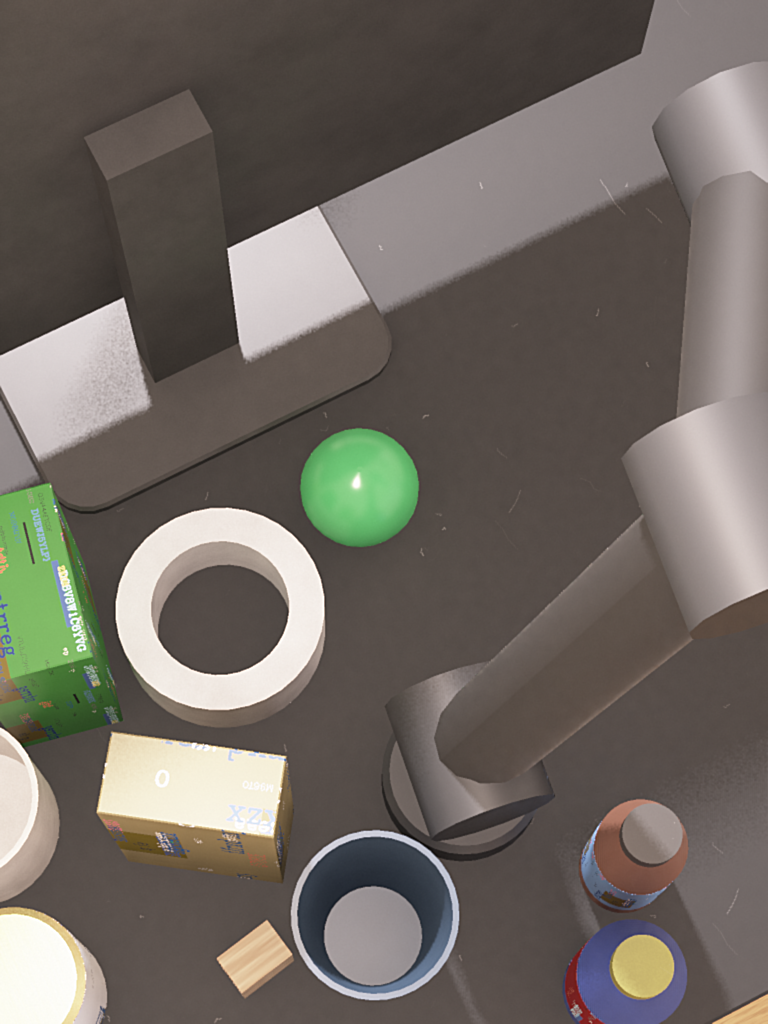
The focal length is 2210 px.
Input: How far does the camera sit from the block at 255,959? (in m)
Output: ~1.17 m
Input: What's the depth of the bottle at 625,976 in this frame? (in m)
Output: ~1.07 m
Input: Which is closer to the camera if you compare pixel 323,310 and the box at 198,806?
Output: the box at 198,806
